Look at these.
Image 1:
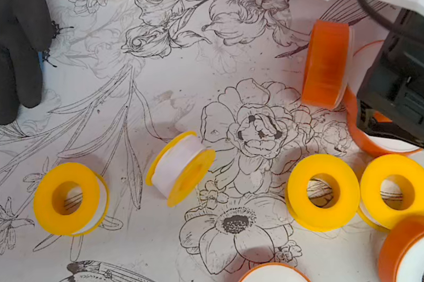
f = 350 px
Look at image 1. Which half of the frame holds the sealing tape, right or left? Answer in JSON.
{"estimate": "right"}
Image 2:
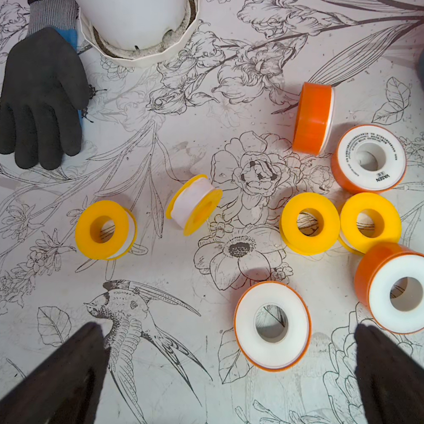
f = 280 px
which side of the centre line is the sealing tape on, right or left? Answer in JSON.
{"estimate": "left"}
